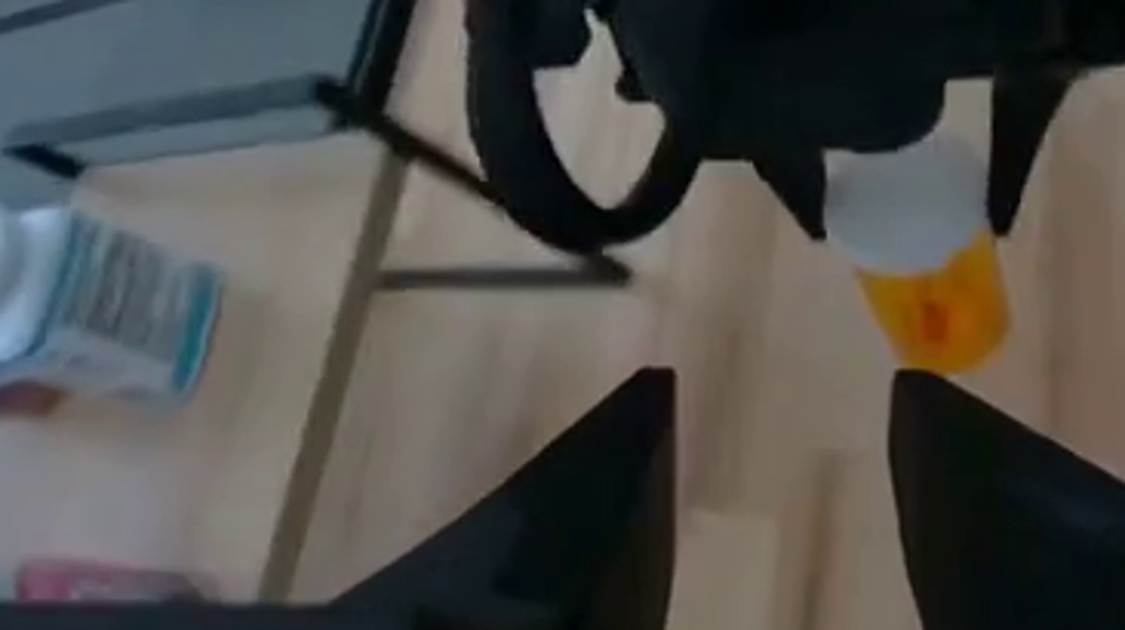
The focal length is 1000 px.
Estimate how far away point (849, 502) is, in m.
0.365
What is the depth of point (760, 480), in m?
0.385
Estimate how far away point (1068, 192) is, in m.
0.368
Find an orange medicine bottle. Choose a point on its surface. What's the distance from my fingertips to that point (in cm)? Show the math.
Where the fingertips would meet: pixel (800, 425), depth ≈ 11.0 cm
Orange medicine bottle: pixel (908, 232), depth ≈ 25.5 cm
Forward = object depth − fingertip depth = 25.5 − 11.0 = 14.5 cm
Right of the fingertips ≈ 4.1 cm
Down from the fingertips ≈ -2.4 cm
Total distance = √(forward² + right² + down²) = √(14.5² + 4.1² + (-2.4)²) = 15.3 cm
